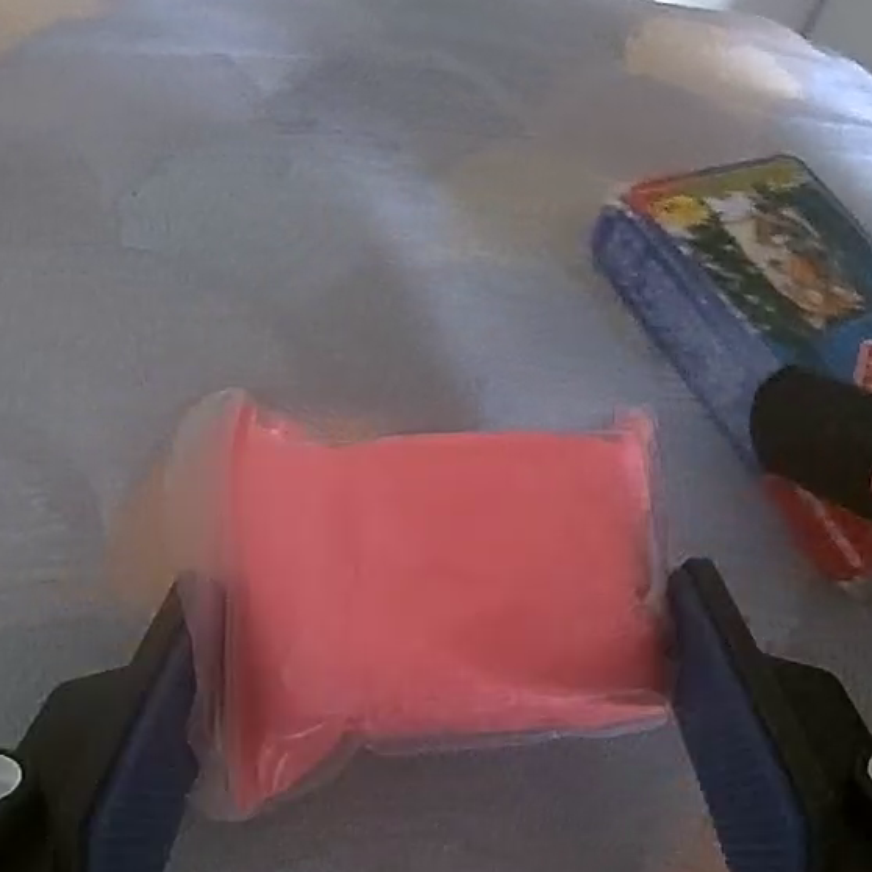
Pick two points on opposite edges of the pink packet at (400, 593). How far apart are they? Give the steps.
Real span ≈ 5.7 cm
Edge pixels: (188, 610), (665, 574)
Apparent span = sqrt((665 - 188)^2 + (610 - 574)^2) = 478 px
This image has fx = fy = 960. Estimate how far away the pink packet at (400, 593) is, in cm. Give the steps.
Depth = focal length * real span / apparent span = 960 * 5.7 / 478 = 11.4 cm
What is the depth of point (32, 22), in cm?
21.3
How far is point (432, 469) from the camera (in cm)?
11.8
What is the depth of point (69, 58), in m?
0.209
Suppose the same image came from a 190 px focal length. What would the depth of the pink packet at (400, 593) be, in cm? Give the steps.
Depth = focal length * real span / apparent span = 190 * 5.7 / 478 = 2.3 cm
